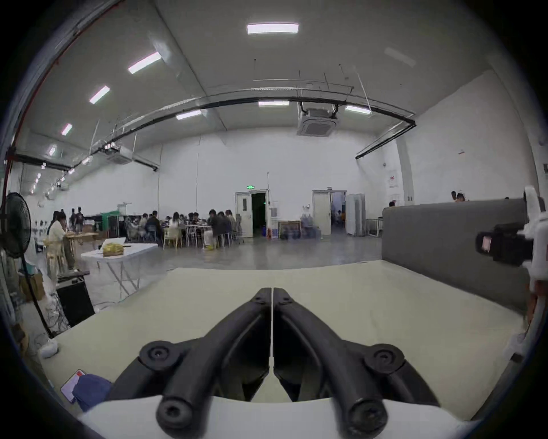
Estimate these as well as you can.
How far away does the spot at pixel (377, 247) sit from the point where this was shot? Roughly 424.2 cm from the viewpoint.
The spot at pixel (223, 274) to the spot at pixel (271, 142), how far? I get 739.9 cm.
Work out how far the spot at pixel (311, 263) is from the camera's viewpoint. It's 332.1 cm away.
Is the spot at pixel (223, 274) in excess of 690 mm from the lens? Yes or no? yes
